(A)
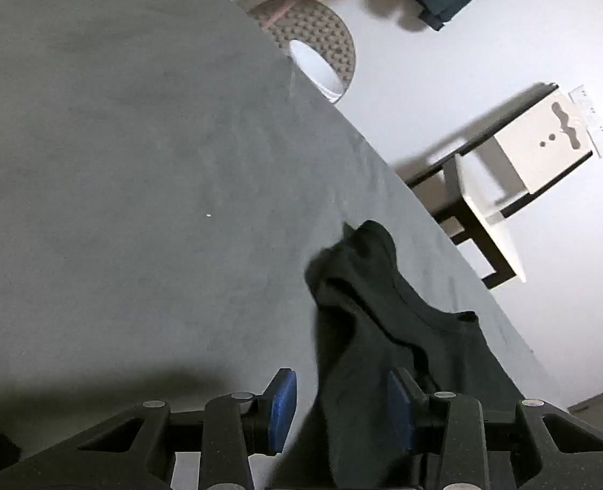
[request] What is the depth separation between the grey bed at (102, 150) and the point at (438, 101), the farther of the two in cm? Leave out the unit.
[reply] 128.6
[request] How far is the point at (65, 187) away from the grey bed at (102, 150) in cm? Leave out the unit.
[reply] 3.0
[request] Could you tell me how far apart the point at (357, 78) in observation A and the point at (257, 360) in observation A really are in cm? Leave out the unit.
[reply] 151.7
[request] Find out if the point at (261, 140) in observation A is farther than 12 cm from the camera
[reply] yes
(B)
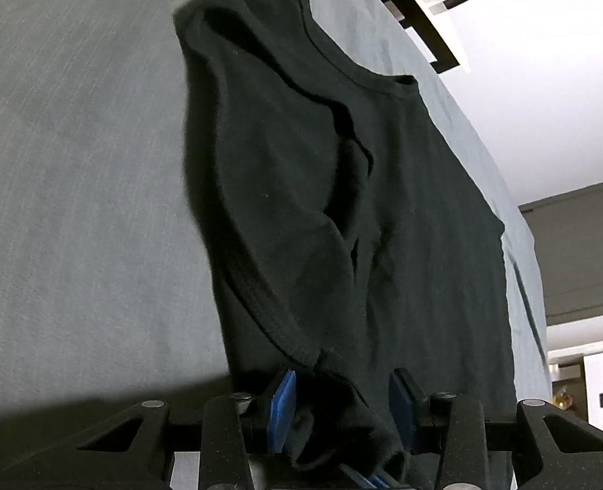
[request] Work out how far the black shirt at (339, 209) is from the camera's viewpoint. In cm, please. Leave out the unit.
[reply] 19.3
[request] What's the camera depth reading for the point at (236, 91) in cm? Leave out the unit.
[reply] 15.6
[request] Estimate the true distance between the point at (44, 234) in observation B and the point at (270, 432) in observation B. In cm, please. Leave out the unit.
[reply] 7.6
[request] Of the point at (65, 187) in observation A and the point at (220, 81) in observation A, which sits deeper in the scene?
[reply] point at (220, 81) in observation A
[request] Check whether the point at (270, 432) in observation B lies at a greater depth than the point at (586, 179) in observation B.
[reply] no
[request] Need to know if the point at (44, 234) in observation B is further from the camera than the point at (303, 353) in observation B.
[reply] no
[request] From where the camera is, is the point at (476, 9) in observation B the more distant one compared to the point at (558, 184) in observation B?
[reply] no
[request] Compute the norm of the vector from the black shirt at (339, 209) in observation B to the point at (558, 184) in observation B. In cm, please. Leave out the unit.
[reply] 263.1
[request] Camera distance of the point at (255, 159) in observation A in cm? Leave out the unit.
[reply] 24.8
